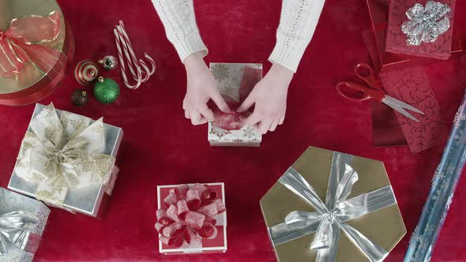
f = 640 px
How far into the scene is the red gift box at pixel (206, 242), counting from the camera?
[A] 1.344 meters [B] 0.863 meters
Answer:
[A]
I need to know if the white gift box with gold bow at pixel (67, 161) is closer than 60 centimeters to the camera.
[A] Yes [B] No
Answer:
[B]
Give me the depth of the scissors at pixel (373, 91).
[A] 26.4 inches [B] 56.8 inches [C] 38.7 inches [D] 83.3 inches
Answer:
[B]
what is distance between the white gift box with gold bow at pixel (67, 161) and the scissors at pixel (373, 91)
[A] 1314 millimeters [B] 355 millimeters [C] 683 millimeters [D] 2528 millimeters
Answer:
[C]
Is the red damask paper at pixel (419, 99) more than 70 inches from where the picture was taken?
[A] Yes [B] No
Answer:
[B]
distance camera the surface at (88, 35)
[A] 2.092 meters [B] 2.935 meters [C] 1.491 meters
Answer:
[C]
